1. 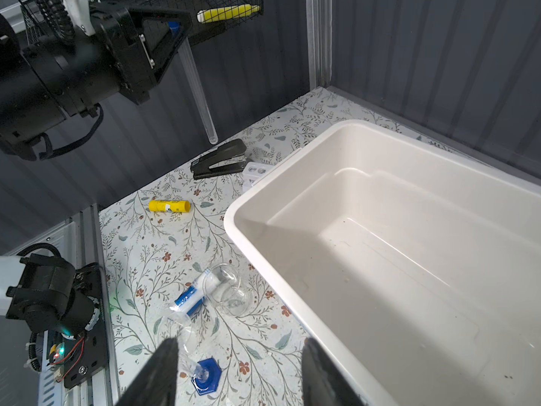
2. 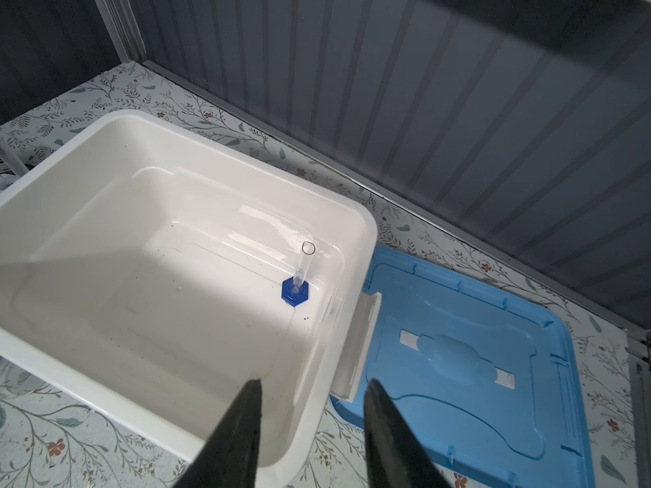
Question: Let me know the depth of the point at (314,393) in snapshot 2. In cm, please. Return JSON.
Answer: {"answer_cm": 19.4}

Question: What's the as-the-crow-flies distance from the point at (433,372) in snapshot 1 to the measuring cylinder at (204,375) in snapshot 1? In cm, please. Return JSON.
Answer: {"answer_cm": 28.4}

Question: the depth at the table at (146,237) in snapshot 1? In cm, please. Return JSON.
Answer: {"answer_cm": 52.9}

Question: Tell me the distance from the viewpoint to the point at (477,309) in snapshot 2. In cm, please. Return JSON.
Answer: {"answer_cm": 44.1}

